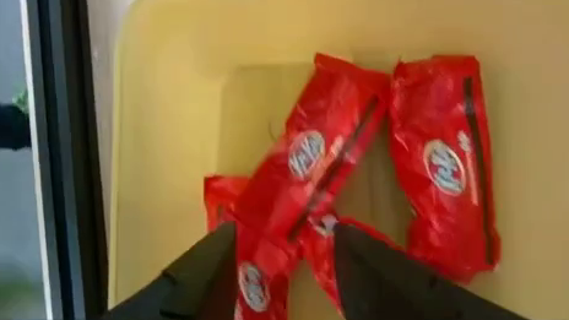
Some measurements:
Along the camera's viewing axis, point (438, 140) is 139 mm out.
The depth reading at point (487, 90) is 158 mm.
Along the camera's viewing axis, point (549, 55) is 155 mm out.
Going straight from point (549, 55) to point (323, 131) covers 88 mm.
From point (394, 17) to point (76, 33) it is 148 mm.
